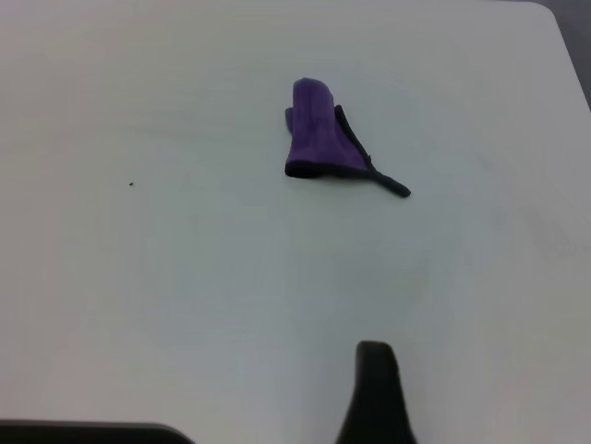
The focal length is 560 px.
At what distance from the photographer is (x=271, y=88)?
670 millimetres

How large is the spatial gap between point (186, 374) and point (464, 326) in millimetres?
247

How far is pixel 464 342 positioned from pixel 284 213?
210 millimetres

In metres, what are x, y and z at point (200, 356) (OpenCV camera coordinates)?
(-0.077, 0.112, 0.486)

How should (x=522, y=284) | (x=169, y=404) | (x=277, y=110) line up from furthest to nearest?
(x=277, y=110) → (x=522, y=284) → (x=169, y=404)

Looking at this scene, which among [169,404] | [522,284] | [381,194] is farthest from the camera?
[381,194]

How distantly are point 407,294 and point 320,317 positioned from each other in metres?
0.08

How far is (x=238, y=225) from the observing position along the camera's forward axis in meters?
0.56

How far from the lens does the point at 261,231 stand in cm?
55.7

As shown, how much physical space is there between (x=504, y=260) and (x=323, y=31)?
0.38 metres

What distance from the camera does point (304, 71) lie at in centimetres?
68.6

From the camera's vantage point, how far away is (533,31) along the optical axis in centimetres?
72.8

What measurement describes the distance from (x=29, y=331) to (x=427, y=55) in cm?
54.2

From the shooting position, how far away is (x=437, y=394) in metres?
0.47

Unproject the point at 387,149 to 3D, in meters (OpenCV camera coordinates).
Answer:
(0.106, -0.085, 0.618)

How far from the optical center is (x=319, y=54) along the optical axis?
0.70 m

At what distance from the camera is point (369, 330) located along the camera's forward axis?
500mm

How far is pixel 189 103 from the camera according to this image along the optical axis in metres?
0.66

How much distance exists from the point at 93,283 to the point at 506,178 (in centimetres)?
42.9

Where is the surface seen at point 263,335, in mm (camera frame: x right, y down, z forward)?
(-24, 96, 497)

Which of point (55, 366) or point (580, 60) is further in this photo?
point (580, 60)

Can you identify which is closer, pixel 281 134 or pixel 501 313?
pixel 501 313
